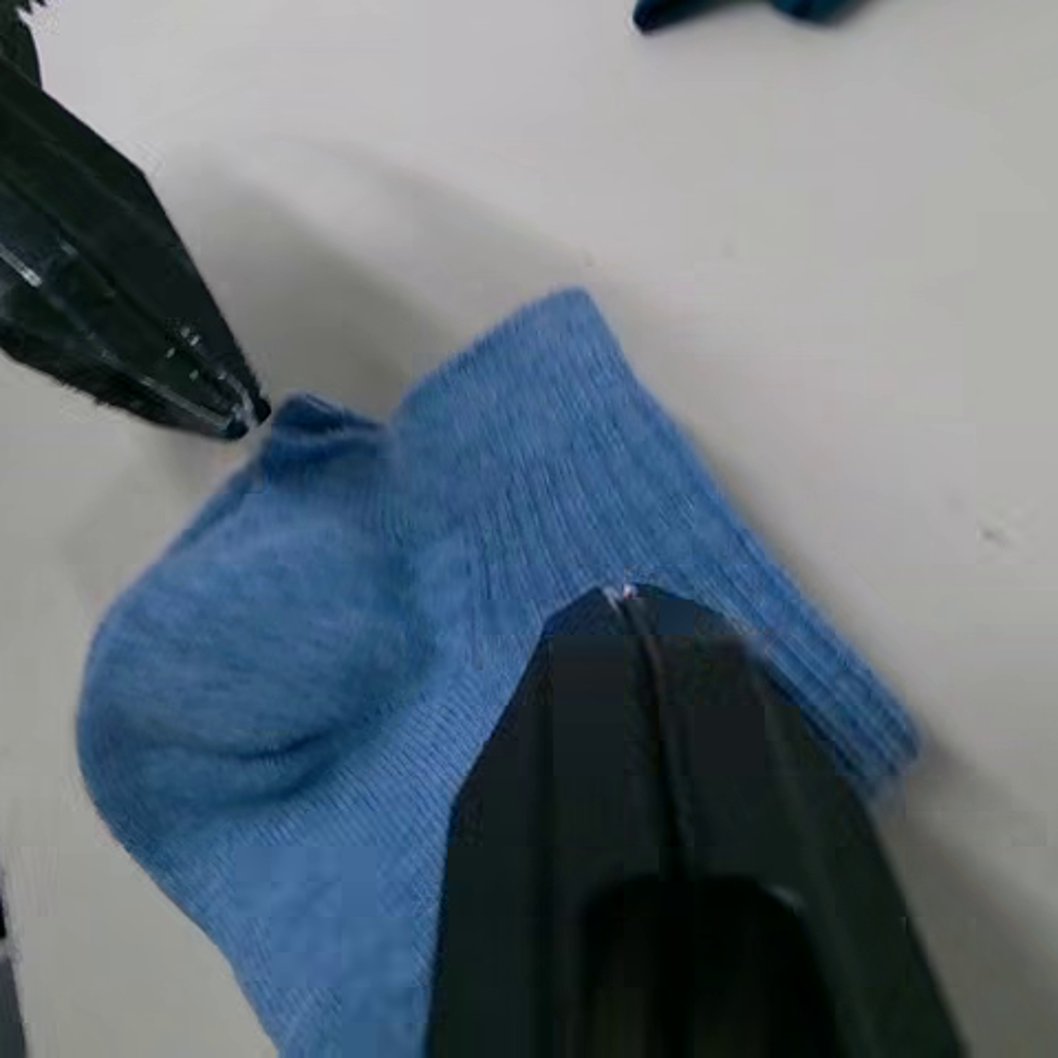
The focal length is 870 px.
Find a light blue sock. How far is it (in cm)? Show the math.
Pixel: (305, 673)
Edges: (176, 903), (717, 493)
Apparent size = sqrt((717 - 176)^2 + (903 - 493)^2) = 679 px
True size ≈ 9.3 cm
Depth = focal length * true size / apparent size = 870 * 9.3 / 679 = 11.9 cm
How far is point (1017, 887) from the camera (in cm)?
9.9
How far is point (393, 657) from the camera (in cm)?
11.8
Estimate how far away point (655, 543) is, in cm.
11.4
